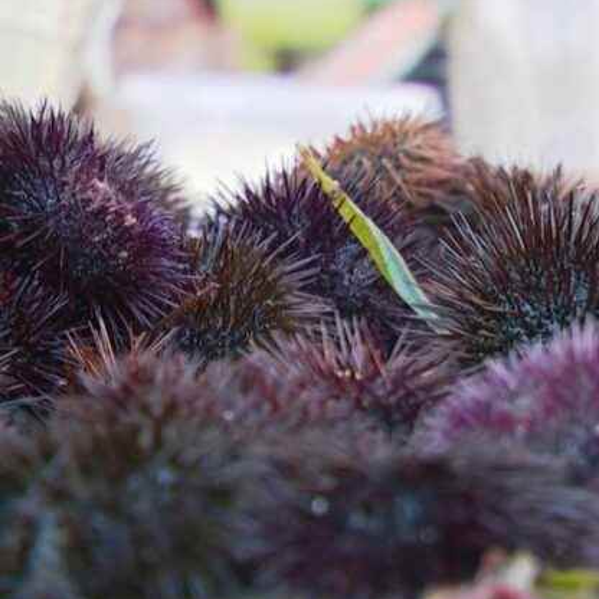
Query: From the image, estimate how long the dark maroon sea urchin at (408,523) really is. No need to be exact.
Result: Around 8 cm
Query: For this image, determine the depth of the dark maroon sea urchin at (408,523). No need to be exact.
Result: Around 46 cm
Query: How far is the green leaf from me, looking through this camera? No need to be exact.
Result: Around 58 cm
